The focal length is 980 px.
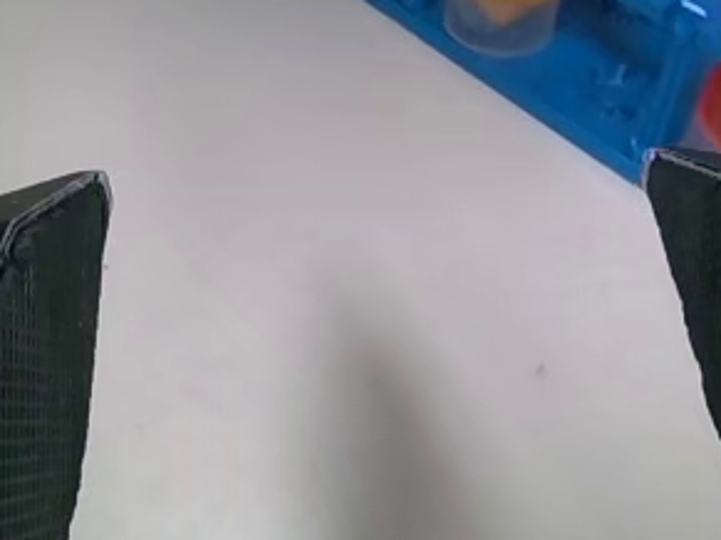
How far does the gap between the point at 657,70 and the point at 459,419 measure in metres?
0.10

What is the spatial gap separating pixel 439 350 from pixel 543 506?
0.04 m

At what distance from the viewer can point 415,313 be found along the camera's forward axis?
0.20 metres

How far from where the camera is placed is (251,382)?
0.623 feet

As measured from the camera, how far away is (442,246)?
21.4 cm

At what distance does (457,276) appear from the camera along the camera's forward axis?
0.21 meters

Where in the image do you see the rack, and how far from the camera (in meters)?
[590, 120], 0.228 meters

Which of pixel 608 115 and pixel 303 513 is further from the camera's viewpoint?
pixel 608 115

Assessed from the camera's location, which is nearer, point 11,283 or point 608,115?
point 11,283

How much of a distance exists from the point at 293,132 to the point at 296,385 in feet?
0.22

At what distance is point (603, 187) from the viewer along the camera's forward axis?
0.748 ft

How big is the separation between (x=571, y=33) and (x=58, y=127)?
0.13m

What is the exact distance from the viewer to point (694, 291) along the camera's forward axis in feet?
0.32

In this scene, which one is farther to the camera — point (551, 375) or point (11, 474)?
point (551, 375)

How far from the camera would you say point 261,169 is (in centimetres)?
22.2

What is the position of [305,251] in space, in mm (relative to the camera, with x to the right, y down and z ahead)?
(-12, -4, 209)

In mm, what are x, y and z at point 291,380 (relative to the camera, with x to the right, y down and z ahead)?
(-14, 21, 191)

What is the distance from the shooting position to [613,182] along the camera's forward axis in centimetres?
22.9
